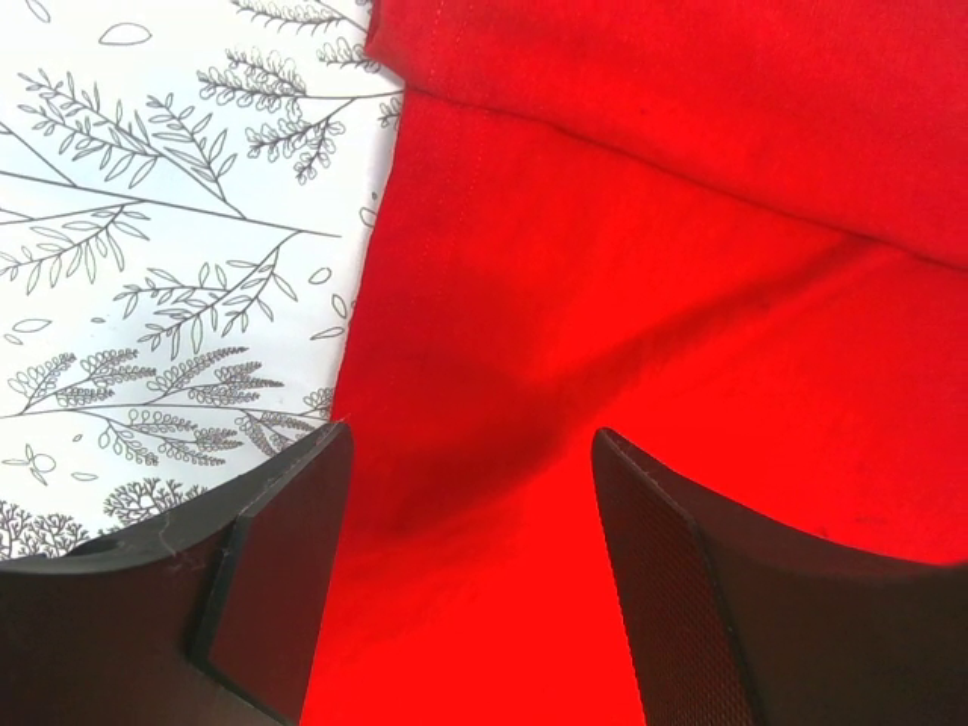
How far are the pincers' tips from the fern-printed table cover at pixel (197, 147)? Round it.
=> Distance from the fingertips to the fern-printed table cover at pixel (197, 147): 10cm.
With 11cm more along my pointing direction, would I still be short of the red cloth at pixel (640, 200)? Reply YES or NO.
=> NO
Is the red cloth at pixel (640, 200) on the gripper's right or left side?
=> With the gripper as reference, the red cloth at pixel (640, 200) sits to the right.
